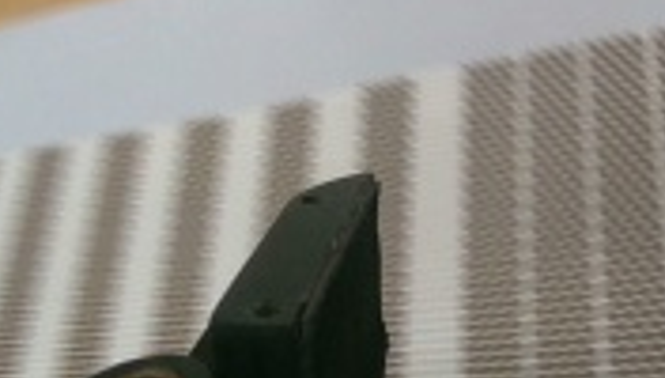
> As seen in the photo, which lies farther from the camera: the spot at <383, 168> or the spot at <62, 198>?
The spot at <62, 198>
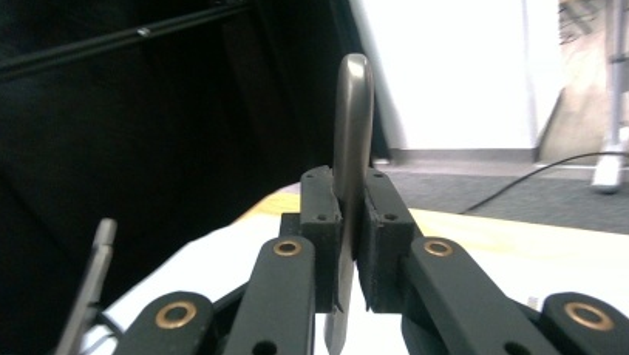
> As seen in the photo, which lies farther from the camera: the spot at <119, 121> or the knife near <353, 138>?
The spot at <119, 121>
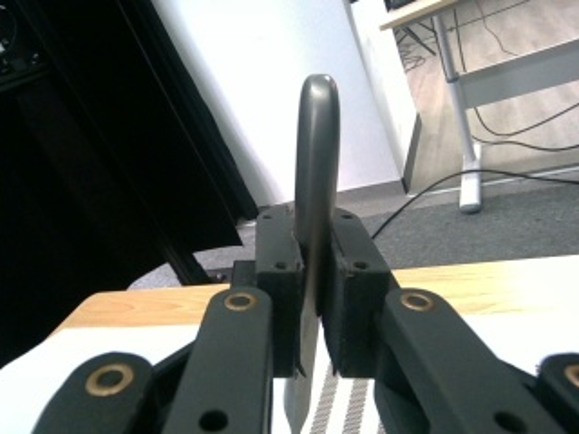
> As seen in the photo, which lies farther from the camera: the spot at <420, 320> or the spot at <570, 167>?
The spot at <570, 167>
